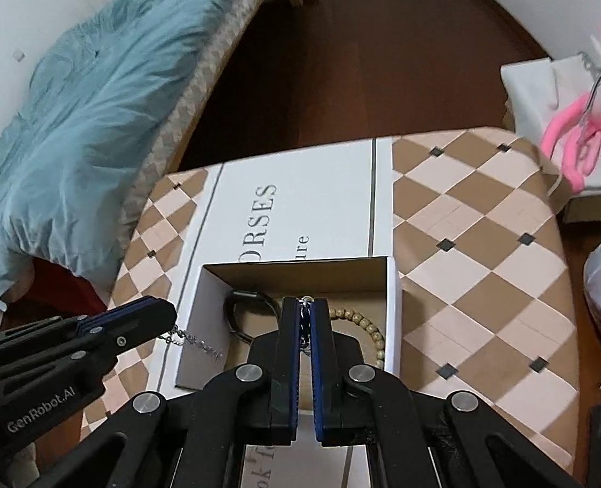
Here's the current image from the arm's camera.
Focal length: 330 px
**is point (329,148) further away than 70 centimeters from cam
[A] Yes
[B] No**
B

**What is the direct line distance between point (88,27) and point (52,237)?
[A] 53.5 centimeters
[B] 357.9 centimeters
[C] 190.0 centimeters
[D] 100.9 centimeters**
C

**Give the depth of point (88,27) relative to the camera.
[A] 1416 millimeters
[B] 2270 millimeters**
A

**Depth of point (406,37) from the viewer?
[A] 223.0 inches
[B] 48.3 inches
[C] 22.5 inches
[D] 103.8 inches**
B

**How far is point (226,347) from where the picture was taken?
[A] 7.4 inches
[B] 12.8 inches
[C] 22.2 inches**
B

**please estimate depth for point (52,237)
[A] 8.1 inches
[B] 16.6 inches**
B

